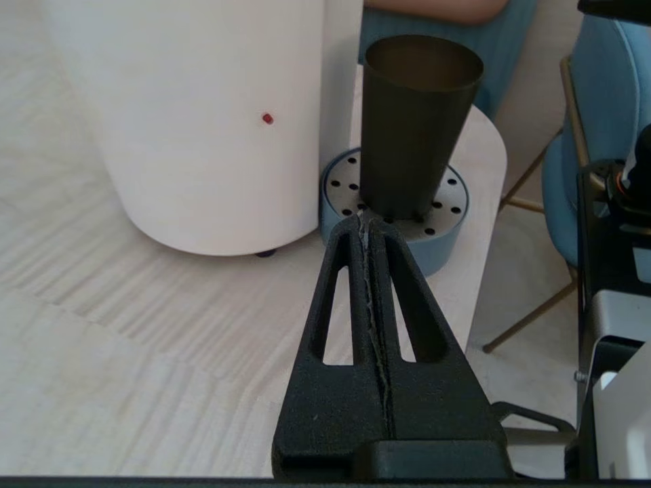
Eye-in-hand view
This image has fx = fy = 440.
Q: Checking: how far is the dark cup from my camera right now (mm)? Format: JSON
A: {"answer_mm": 307}
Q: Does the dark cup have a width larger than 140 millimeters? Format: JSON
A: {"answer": false}
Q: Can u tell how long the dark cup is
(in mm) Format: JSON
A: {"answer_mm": 126}
